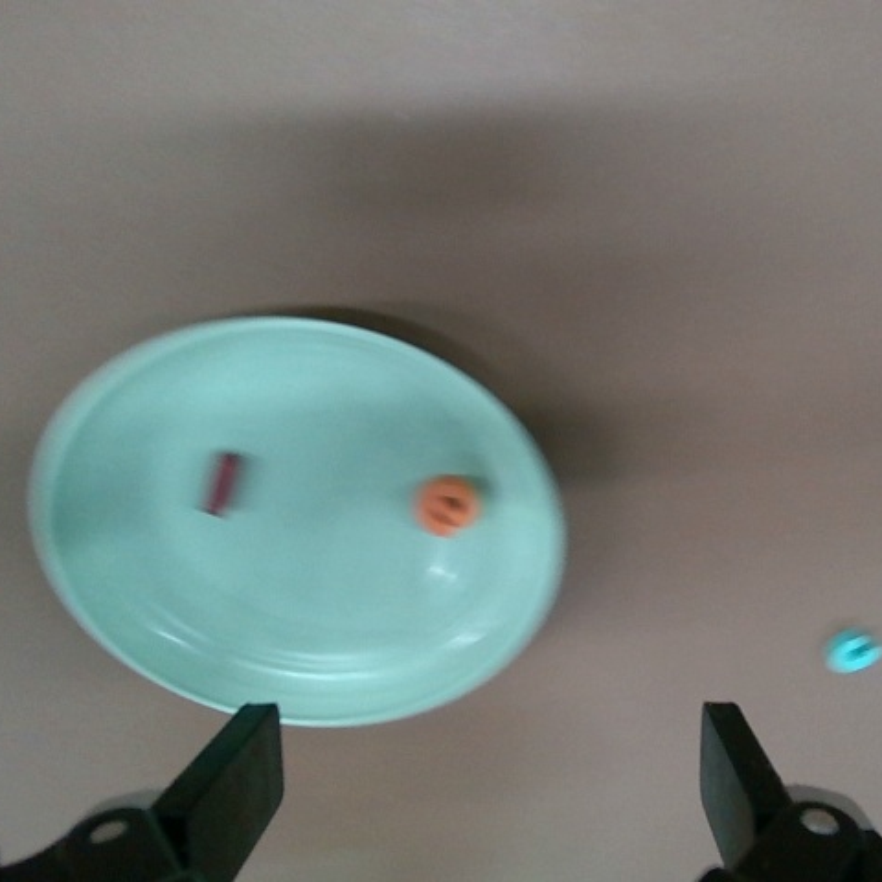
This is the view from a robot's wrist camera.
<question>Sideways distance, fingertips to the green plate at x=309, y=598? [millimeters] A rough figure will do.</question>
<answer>left: 93 millimeters</answer>
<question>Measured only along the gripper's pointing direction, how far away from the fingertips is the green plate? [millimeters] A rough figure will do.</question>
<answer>156 millimeters</answer>
